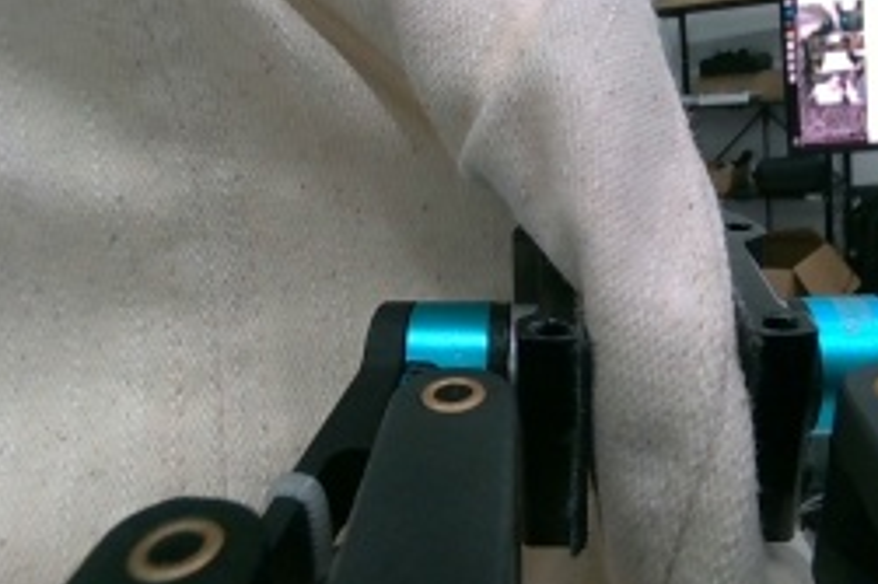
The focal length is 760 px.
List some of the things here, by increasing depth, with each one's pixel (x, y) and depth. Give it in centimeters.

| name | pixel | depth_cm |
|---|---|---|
| cardboard box | [799, 264] | 275.4 |
| cardboard box | [767, 85] | 309.1 |

